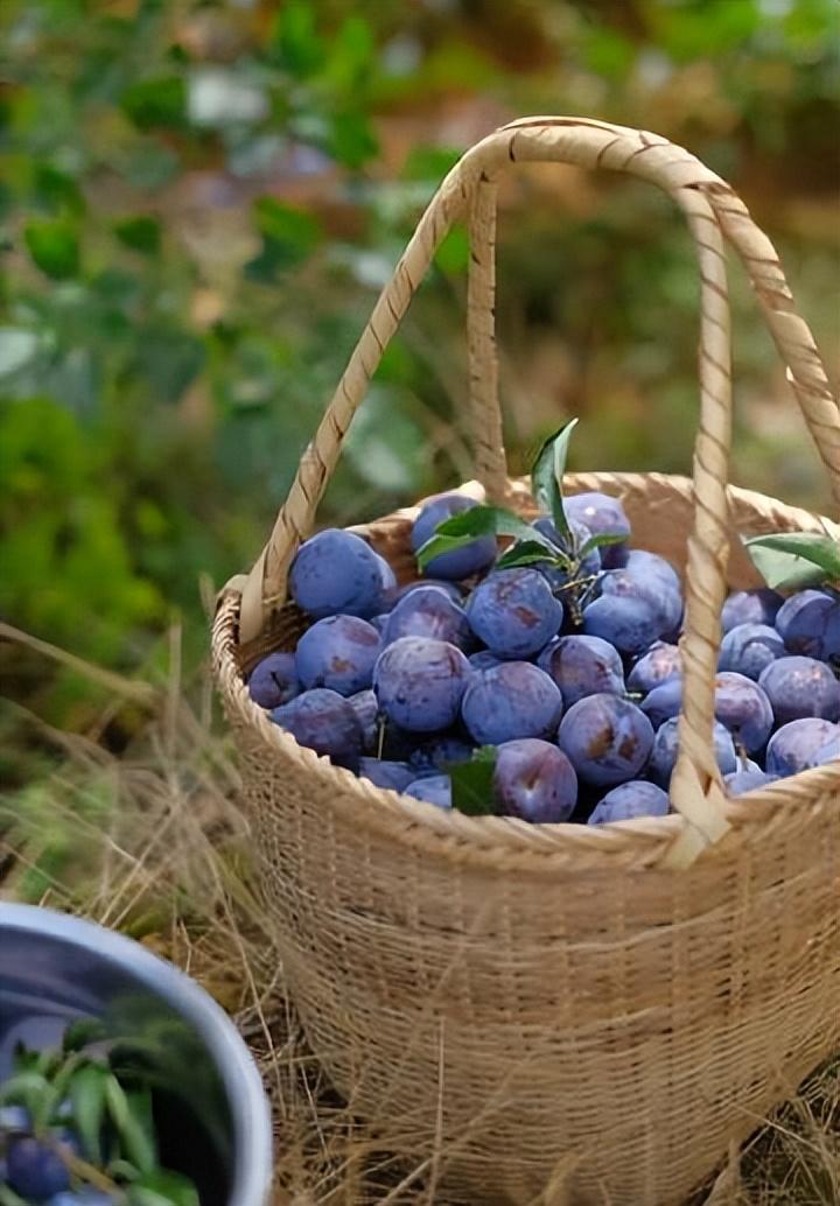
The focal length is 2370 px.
(1) What's the purple plum at pixel 511,703's width?
Solution: Around 1.6 inches
(2) Please tell me the depth of the purple plum at pixel 511,703 as seen from the camera.
Solution: Around 37.5 inches
(3) In this picture, how far from the camera is the green leaf at pixel 477,528?
Solution: Around 39.5 inches
